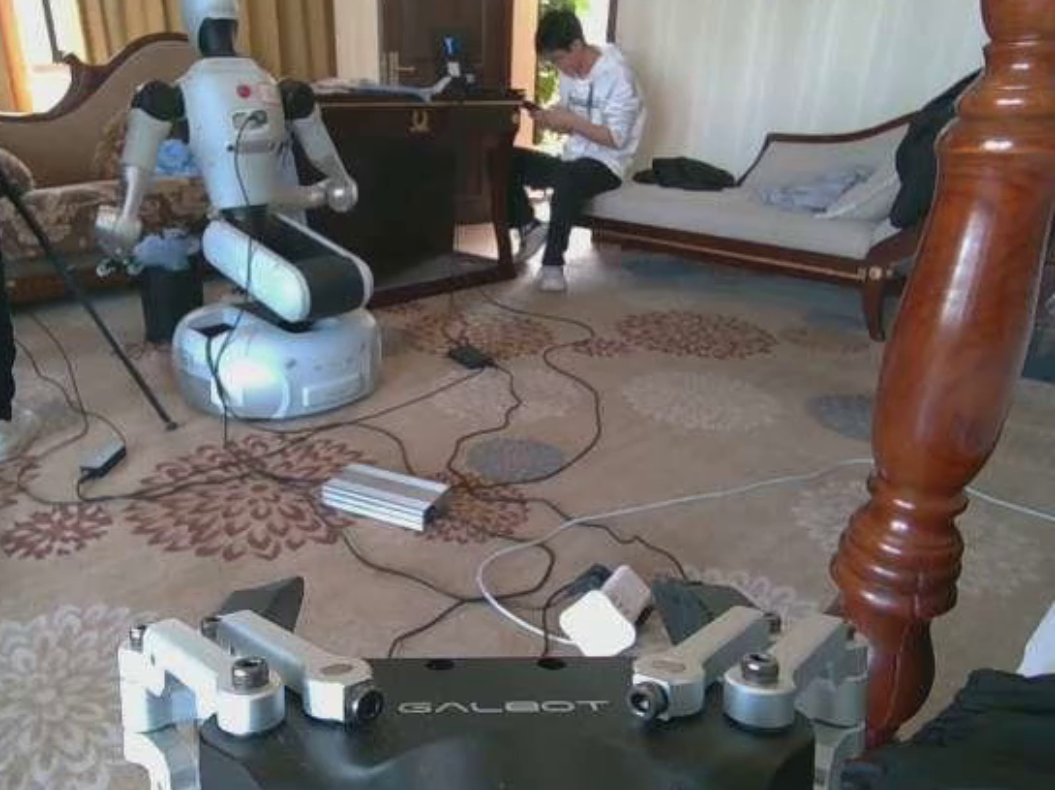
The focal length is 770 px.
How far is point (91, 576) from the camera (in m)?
1.429
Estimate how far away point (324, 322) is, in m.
2.120
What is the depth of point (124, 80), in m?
3.580
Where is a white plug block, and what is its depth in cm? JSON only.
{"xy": [601, 618], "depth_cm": 120.9}
